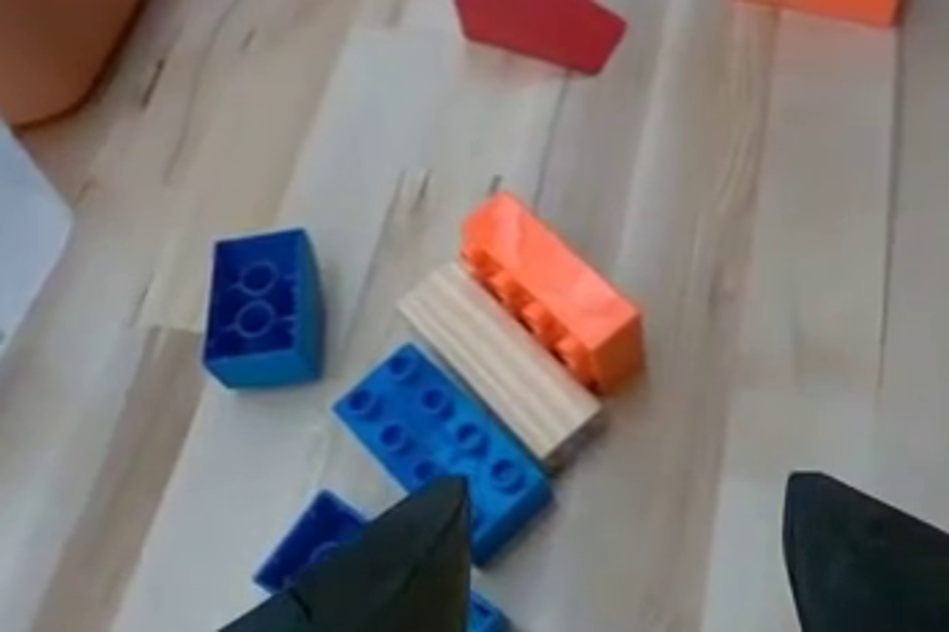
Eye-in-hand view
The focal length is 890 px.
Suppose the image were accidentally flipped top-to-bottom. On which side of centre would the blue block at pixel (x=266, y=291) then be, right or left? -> left
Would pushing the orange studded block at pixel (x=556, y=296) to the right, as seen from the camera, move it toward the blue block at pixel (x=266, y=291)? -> no
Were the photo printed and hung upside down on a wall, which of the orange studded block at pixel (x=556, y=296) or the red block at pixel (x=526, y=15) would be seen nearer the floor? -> the red block
